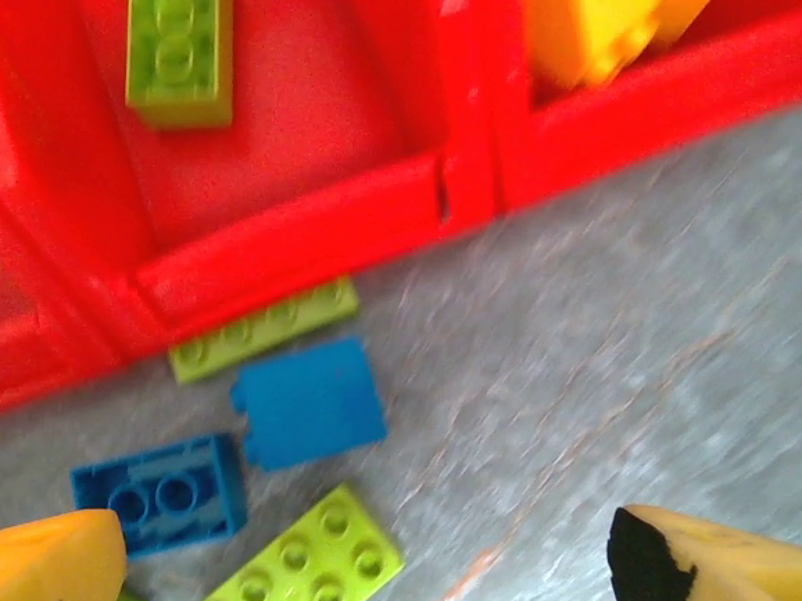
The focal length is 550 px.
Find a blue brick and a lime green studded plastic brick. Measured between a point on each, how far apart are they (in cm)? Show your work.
Blue brick: pixel (178, 496), depth ≈ 17.5 cm
Lime green studded plastic brick: pixel (335, 558), depth ≈ 16.5 cm
Gap across the image ≈ 5.3 cm
Depth gap = 17.5 - 16.5 = 1.0 cm
Distance = sqrt(gap across the image^2 + depth gap^2) = sqrt(5.3^2 + 1.0^2) = 5.4 cm
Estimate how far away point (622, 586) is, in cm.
8.8
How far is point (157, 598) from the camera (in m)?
0.187
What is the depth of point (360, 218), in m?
0.156
